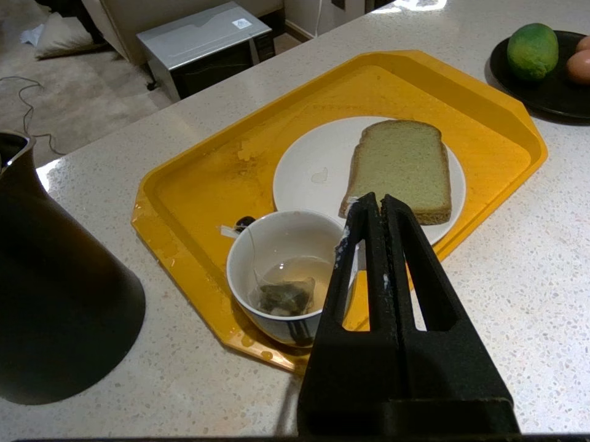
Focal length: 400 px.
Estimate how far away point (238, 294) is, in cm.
26.7
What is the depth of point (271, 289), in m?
0.319
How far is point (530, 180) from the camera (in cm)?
45.1
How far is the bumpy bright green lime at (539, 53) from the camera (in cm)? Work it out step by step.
Actual size ~ 6.3 cm
Edges: (506, 53), (558, 53)
Size in the image = 558 - 506 = 52 px
Distance from the camera = focal length * actual size / size in the image = 400 * 6.3 / 52 = 48.5 cm
